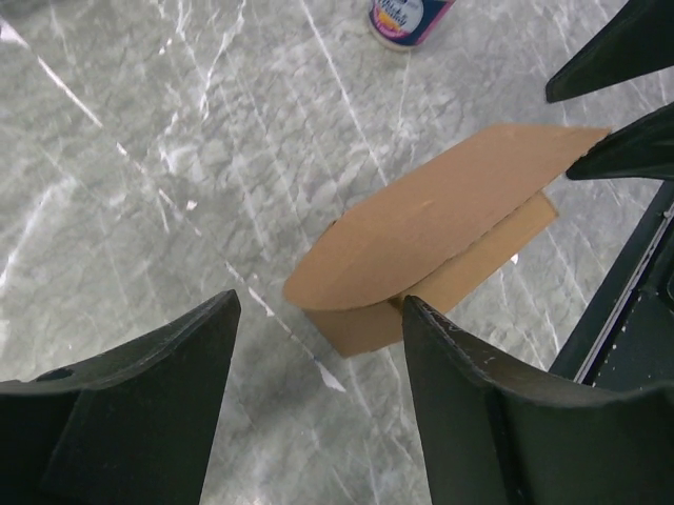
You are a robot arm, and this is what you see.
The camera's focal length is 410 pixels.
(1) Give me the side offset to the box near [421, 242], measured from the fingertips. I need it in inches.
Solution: 1.4 right
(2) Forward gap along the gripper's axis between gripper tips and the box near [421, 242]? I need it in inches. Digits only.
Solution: 0.6
